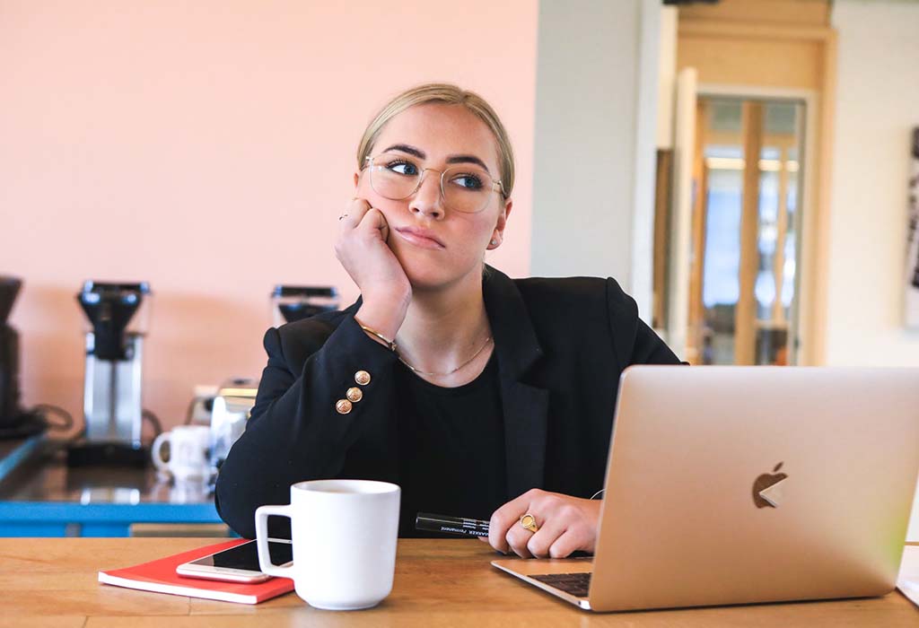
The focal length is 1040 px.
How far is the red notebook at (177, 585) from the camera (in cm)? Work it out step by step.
Edges: (101, 570), (287, 594)
Actual size across the line of sight ≈ 15.7 cm
Size in pixels = √((287 − 101)² + (594 − 570)²) = 188 px
Distance from the camera = focal length × actual size ÷ size in pixels = 1040 × 15.7 ÷ 188 = 86.9 cm
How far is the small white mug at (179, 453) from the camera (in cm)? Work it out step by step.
Edges: (151, 453), (209, 453)
Actual size across the line of sight ≈ 11.5 cm
Size in pixels = 209 − 151 = 58 px
Distance from the camera = focal length × actual size ÷ size in pixels = 1040 × 11.5 ÷ 58 = 206.2 cm
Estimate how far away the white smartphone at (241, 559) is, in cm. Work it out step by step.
Edges: (179, 565), (289, 564)
Actual size across the line of sight ≈ 9.8 cm
Size in pixels = √((289 − 179)² + (565 − 564)²) = 110 px
Distance from the camera = focal length × actual size ÷ size in pixels = 1040 × 9.8 ÷ 110 = 92.7 cm
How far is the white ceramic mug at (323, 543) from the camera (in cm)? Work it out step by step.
Edges: (255, 540), (398, 539)
Actual size across the line of sight ≈ 11.1 cm
Size in pixels = √((398 − 255)² + (540 − 539)²) = 143 px
Distance from the camera = focal length × actual size ÷ size in pixels = 1040 × 11.1 ÷ 143 = 80.7 cm
